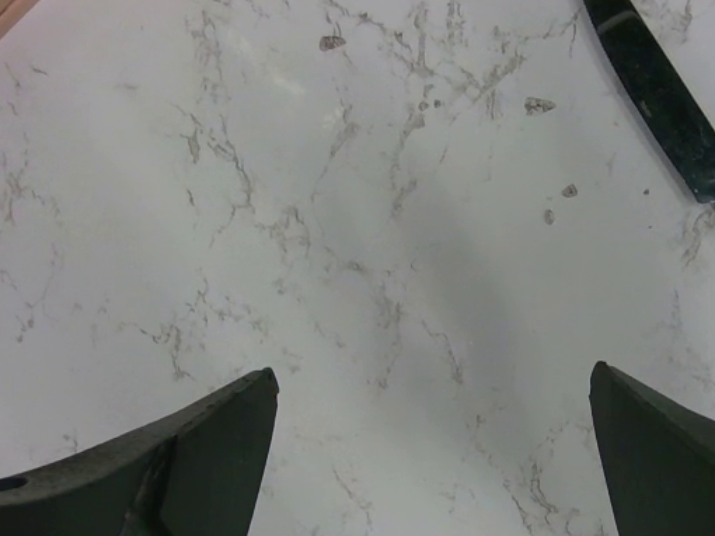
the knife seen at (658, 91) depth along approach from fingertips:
100 millimeters
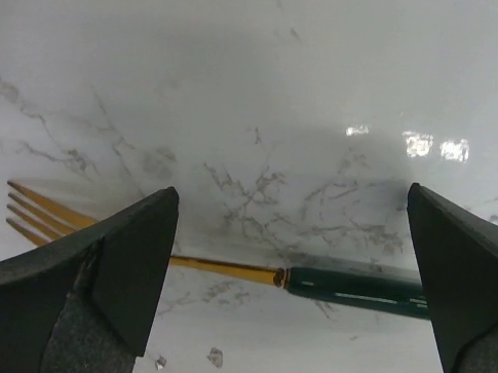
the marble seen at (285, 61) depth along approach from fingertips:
29 millimeters
